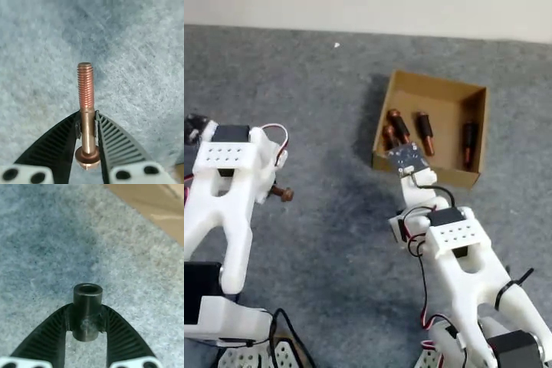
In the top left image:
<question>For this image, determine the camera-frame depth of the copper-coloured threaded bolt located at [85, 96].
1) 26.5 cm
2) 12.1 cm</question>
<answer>2) 12.1 cm</answer>
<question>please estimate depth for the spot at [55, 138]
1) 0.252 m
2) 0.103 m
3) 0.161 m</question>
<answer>2) 0.103 m</answer>
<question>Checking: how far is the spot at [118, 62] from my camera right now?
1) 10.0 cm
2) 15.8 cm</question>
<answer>2) 15.8 cm</answer>
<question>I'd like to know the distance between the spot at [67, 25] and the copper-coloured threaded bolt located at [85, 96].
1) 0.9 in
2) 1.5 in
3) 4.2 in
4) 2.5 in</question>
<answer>4) 2.5 in</answer>
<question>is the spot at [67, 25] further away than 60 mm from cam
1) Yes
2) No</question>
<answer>1) Yes</answer>
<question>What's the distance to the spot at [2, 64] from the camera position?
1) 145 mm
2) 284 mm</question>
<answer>1) 145 mm</answer>
